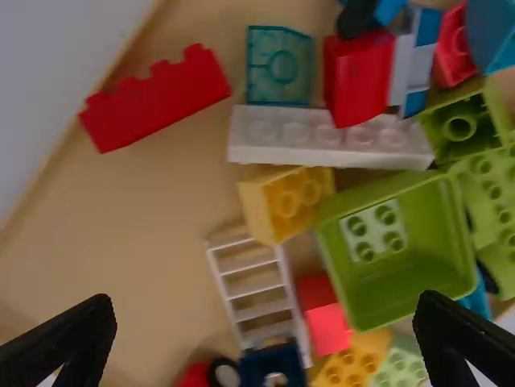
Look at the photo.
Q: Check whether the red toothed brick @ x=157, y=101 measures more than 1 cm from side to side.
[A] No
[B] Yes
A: B
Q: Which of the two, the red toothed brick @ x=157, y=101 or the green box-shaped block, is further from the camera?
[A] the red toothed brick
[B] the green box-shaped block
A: B
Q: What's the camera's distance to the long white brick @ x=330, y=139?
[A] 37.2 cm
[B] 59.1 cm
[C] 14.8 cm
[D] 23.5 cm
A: C
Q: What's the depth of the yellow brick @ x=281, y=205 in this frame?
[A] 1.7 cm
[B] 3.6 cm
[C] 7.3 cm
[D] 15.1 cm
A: D
